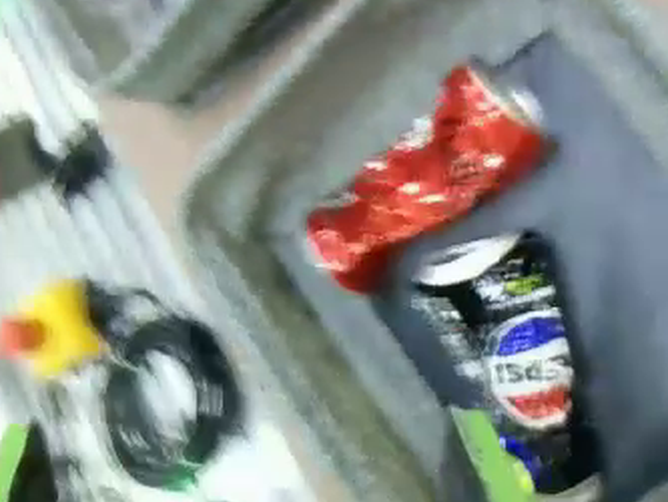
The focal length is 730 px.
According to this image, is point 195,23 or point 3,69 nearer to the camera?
point 195,23

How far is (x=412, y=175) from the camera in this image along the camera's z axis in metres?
0.33

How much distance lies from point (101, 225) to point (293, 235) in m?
0.34

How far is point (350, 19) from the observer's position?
0.980 ft

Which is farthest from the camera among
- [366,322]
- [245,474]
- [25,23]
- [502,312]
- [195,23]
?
[25,23]

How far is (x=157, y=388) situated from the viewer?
0.63 metres

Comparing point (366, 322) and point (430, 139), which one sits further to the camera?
point (366, 322)

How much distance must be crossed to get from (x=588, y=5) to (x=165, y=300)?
0.46 metres

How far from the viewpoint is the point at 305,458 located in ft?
1.36

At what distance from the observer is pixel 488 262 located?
0.30 metres

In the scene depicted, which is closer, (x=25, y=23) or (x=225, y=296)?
(x=225, y=296)

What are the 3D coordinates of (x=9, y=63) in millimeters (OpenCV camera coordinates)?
(-349, -207, 716)

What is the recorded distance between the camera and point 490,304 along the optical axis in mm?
305

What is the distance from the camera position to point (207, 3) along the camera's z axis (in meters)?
0.33

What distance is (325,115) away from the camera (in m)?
0.36

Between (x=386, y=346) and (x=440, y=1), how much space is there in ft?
0.57

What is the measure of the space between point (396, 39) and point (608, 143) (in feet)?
0.37

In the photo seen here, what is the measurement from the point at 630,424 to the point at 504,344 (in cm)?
7.9

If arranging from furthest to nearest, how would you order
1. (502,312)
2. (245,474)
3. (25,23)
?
1. (25,23)
2. (245,474)
3. (502,312)

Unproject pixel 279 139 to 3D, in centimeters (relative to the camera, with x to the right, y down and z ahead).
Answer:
(-2.6, -5.5, 35.8)

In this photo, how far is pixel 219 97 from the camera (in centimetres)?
42.7

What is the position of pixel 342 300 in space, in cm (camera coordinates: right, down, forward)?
(0.5, 2.6, 38.3)

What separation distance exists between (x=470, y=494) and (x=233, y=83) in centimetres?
34.1
